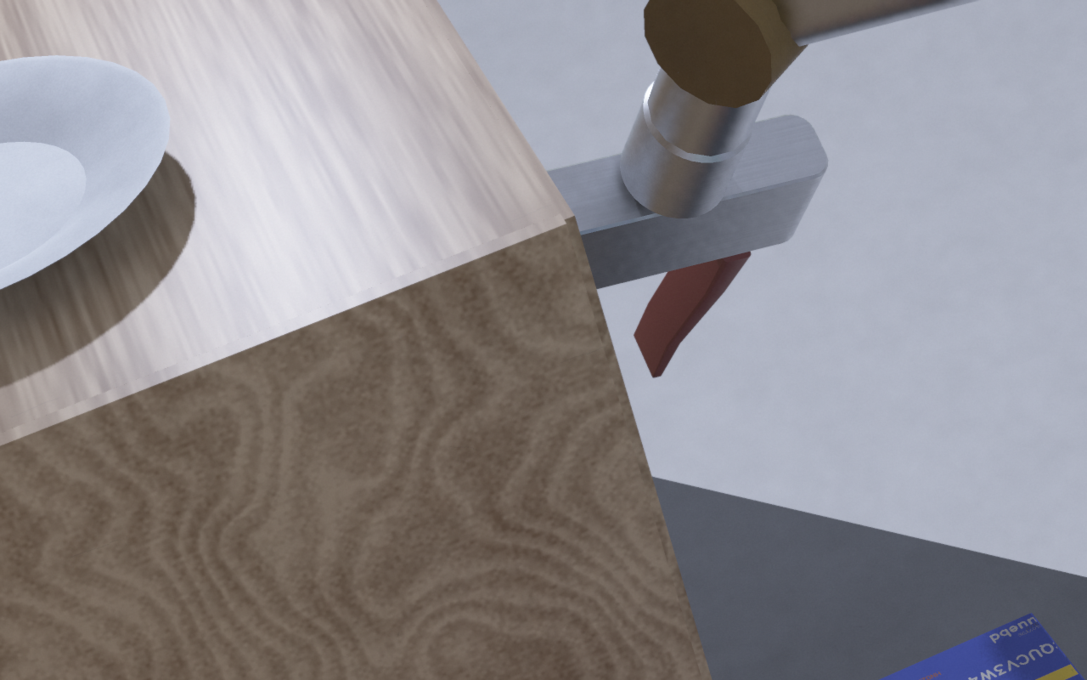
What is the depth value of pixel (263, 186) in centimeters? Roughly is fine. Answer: 101
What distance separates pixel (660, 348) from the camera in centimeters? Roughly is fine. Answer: 138
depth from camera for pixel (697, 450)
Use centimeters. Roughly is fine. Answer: 278
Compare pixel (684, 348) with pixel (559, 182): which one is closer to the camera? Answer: pixel (559, 182)
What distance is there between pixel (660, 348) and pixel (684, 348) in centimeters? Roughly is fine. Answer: 152
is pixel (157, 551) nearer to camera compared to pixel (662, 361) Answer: yes
